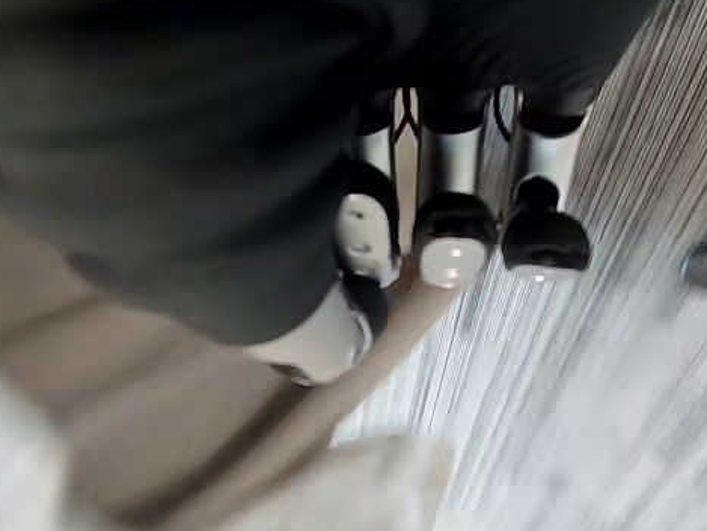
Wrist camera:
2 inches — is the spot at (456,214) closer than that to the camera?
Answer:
no
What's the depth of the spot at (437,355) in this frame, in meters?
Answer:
0.787 meters
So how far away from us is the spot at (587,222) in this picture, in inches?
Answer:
20.7 inches
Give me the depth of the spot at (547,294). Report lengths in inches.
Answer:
24.7 inches
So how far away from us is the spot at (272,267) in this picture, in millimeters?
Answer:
85 millimeters
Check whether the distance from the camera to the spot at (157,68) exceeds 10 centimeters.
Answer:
no
